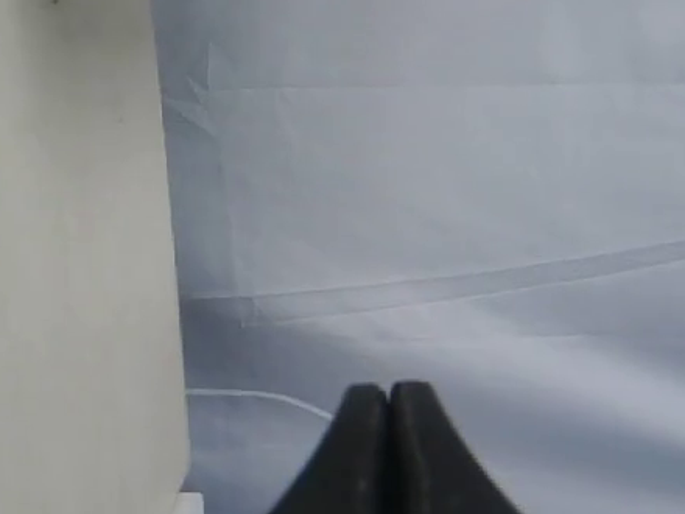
Q: distance the spot at (273, 14) and the spot at (235, 95)
Report lengths in mm.
A: 90 mm
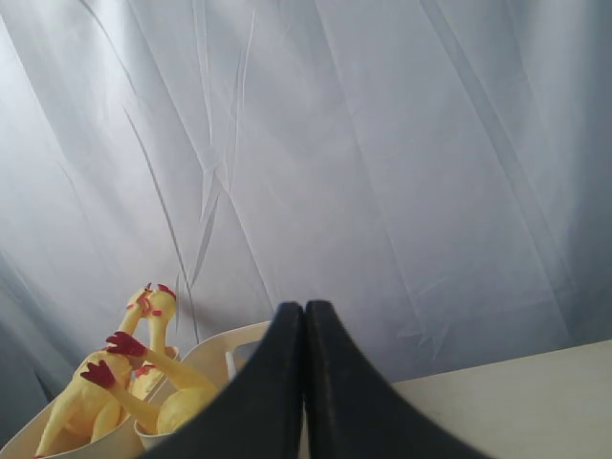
Q: distance the spot at (432, 200) and the spot at (142, 176)
Report lengths in mm.
A: 507 mm
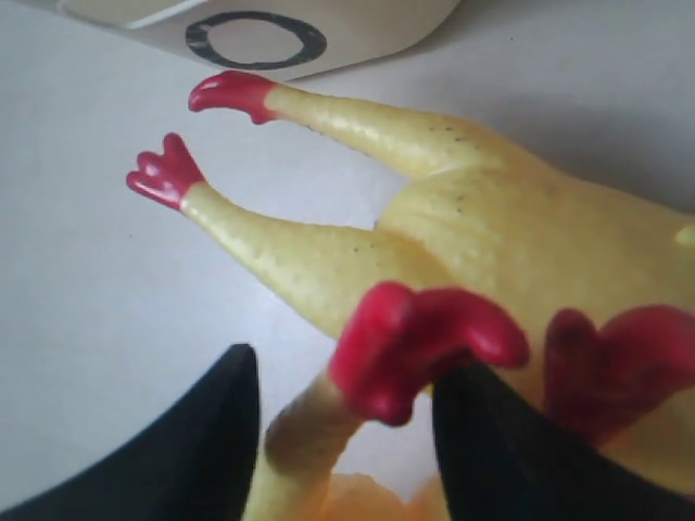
Q: distance the spot at (563, 210) and the spot at (245, 389)
Report lengths in mm.
A: 93 mm
